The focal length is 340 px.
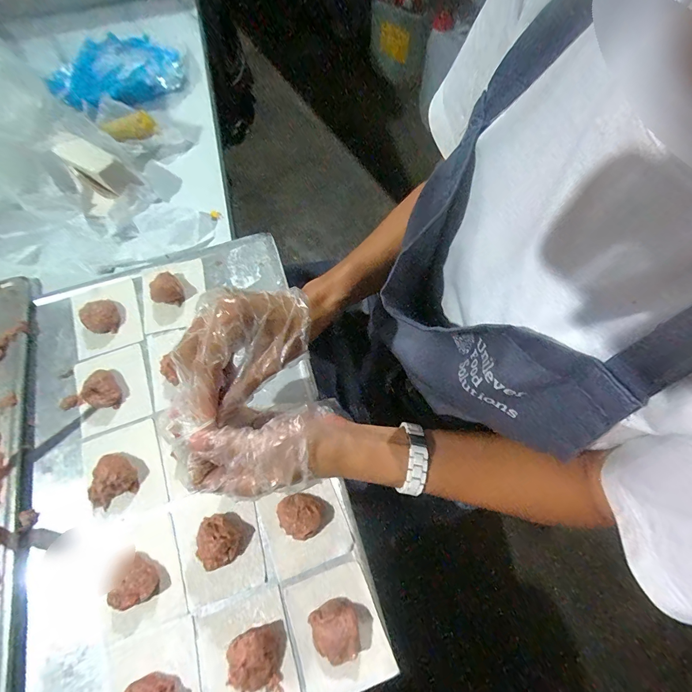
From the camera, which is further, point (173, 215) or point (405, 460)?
point (173, 215)

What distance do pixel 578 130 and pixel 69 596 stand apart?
1.656ft

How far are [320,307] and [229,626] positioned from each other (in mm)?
281

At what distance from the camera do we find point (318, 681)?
0.895ft

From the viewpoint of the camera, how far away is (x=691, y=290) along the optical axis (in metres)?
0.136

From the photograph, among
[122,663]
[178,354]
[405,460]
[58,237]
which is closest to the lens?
[178,354]

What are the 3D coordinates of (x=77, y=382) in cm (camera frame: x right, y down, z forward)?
(-29.3, 4.0, 37.4)

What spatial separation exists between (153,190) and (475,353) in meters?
0.449

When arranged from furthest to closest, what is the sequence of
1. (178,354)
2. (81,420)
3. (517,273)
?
(81,420) → (178,354) → (517,273)

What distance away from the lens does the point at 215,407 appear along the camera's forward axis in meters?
0.241

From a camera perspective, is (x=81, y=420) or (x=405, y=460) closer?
(x=405, y=460)

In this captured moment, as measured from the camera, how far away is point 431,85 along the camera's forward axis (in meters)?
1.304

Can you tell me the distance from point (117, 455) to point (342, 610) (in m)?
0.253

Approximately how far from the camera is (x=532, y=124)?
0.187 m

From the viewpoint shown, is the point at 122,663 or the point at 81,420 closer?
the point at 122,663

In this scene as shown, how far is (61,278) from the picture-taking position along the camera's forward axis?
0.416m

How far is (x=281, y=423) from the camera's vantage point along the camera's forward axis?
0.236 metres

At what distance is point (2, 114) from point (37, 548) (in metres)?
0.445

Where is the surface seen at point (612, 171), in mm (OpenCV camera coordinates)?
(120, -78, 154)

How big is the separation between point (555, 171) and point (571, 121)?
0.072ft

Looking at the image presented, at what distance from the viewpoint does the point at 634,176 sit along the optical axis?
0.481ft

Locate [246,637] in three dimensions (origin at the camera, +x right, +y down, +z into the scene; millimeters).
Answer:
(-80, 235, 276)

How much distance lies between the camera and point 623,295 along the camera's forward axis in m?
0.157
